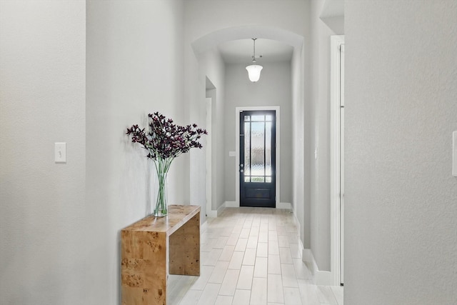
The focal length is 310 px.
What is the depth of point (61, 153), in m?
1.764
